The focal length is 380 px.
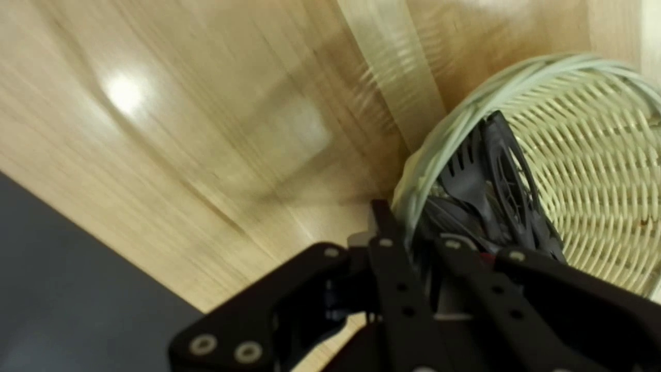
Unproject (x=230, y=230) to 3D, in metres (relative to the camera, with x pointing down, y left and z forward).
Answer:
(0.027, 0.062, 0.234)

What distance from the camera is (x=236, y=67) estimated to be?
17.8cm

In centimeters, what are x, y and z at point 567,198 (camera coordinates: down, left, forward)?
(0.8, -15.5, 24.8)

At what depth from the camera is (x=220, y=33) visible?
0.168 metres

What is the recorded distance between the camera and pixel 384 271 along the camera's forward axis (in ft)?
0.340

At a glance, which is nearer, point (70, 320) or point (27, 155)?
point (27, 155)

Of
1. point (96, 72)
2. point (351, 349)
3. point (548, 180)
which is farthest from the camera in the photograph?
point (548, 180)

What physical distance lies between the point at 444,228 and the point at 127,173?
172 millimetres

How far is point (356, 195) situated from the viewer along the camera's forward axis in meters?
0.233

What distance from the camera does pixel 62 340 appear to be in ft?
0.875

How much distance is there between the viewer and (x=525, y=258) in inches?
4.61

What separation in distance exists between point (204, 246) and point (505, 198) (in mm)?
181

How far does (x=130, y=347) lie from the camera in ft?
0.928

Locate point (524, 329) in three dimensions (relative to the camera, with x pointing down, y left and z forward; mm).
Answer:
(31, -42, 81)

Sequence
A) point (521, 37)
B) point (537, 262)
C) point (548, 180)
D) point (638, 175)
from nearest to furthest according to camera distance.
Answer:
point (537, 262) → point (521, 37) → point (638, 175) → point (548, 180)

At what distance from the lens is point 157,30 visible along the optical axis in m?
0.164

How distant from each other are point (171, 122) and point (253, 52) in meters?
0.055

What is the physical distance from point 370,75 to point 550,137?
12.4cm

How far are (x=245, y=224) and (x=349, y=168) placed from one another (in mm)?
74

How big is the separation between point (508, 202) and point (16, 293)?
0.991ft

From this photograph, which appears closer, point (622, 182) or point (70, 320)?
point (622, 182)

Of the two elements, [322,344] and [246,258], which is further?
[322,344]

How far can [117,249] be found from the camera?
0.229 m
